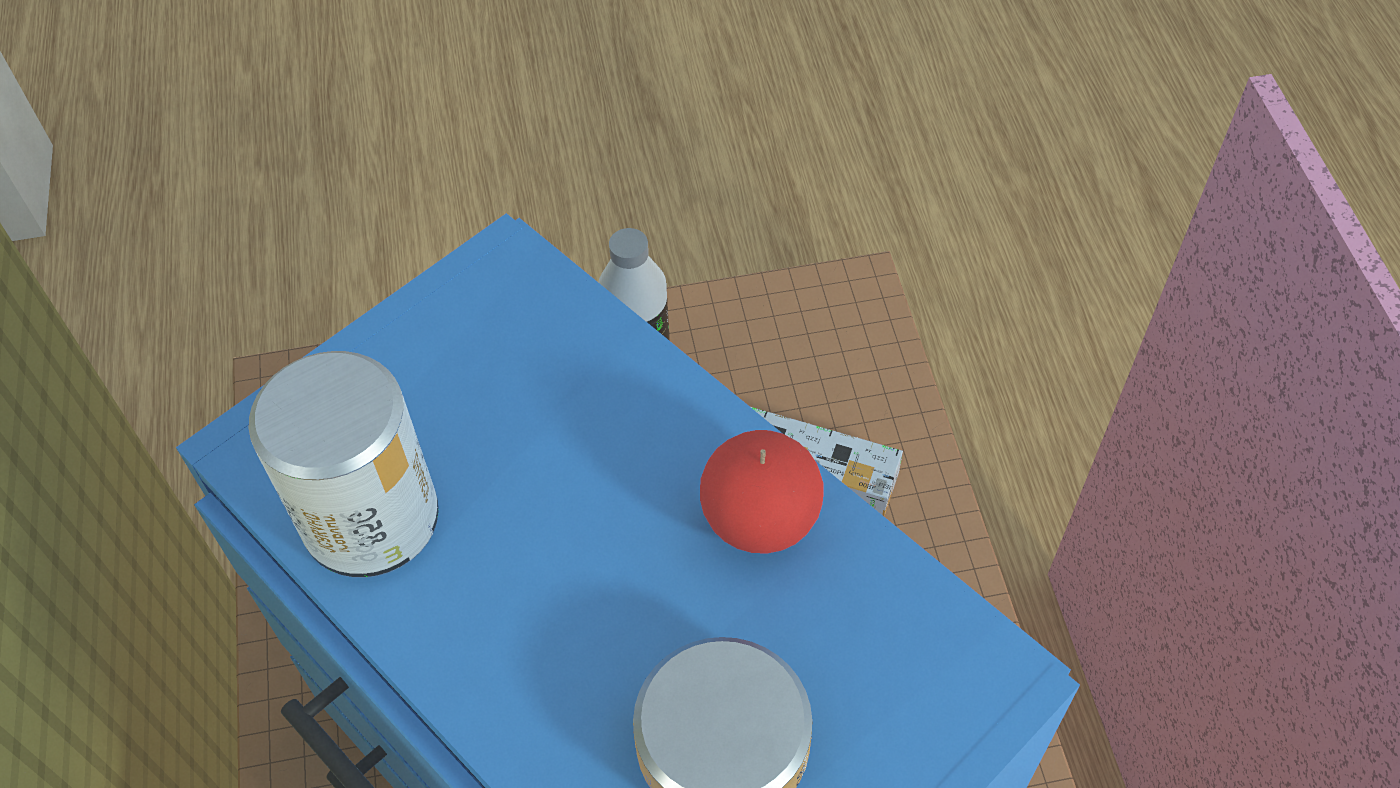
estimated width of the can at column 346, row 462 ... 7 cm
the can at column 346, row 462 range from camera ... 67 cm
